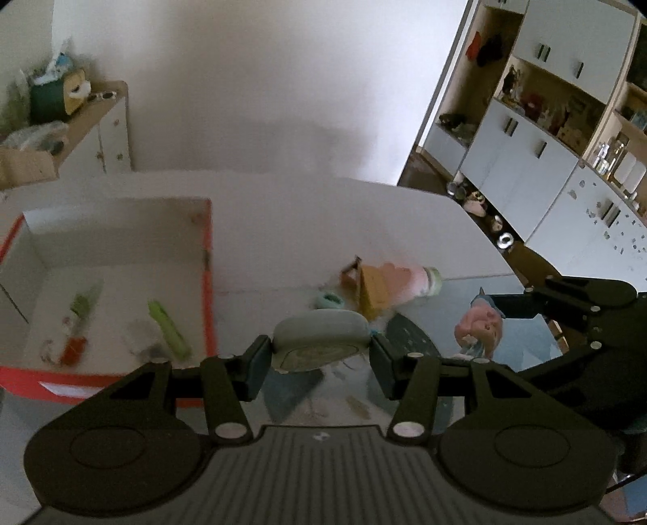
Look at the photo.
Along the camera's viewing axis, the yellow box located at 374,289 is 400 millimeters out.
The estimated depth of the red box located at 208,283 from the camera is 258 millimeters.
Out of the pink bottle located at 413,281 and the pale grey-green oval case located at 322,337, the one further from the camera is the pink bottle.
Weighing the blue mat located at 522,335 against point 564,144 for camera distance, the nearer is the blue mat located at 522,335.
The blue mat located at 522,335 and the white table located at 324,218 are 420 millimeters apart.
